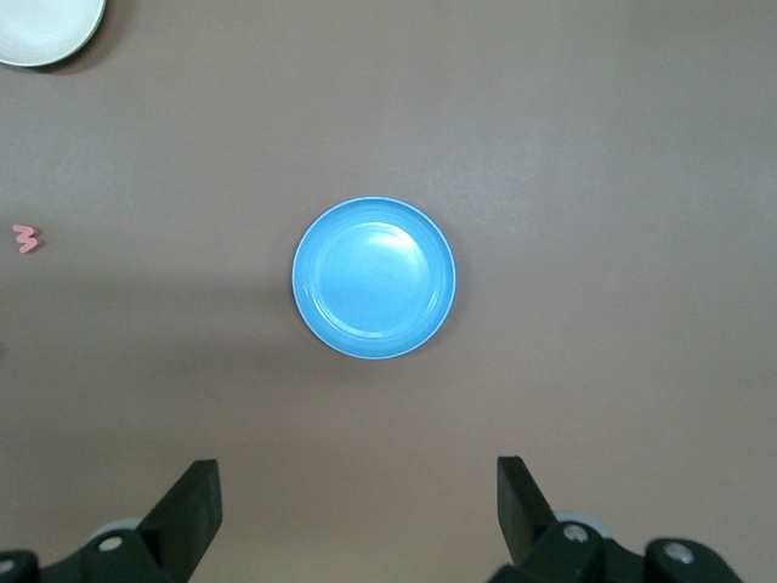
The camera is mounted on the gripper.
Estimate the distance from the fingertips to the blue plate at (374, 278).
Around 0.429 metres.
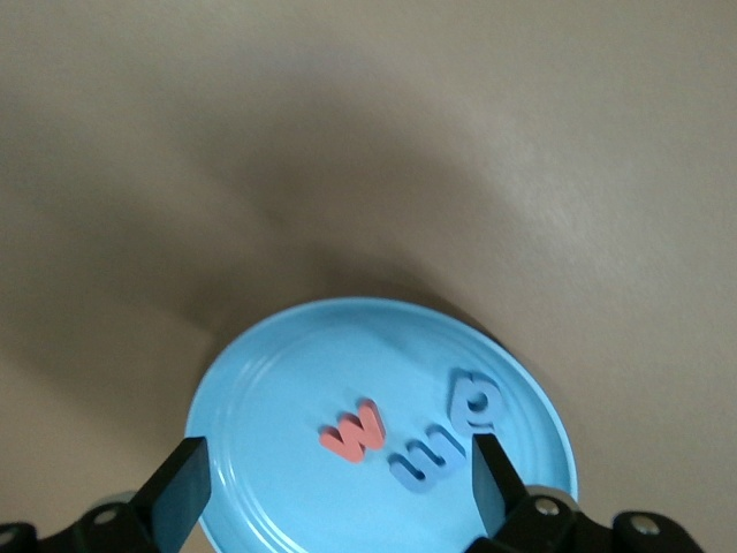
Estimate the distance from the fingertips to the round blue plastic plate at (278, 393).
Around 0.084 metres.
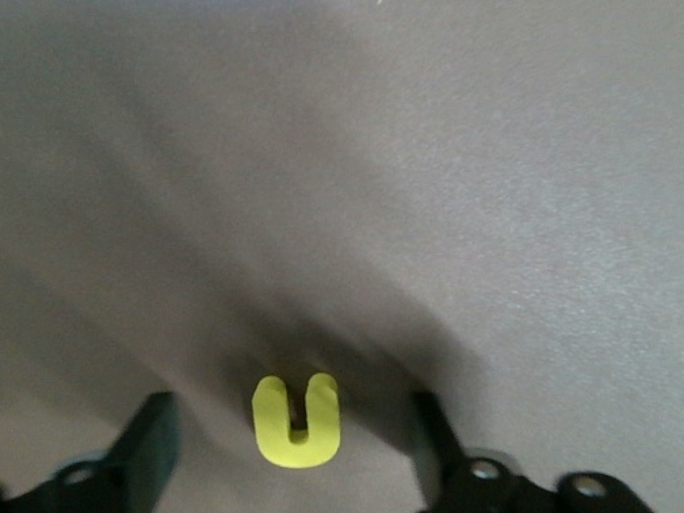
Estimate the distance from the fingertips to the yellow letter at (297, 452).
Around 0.020 metres.
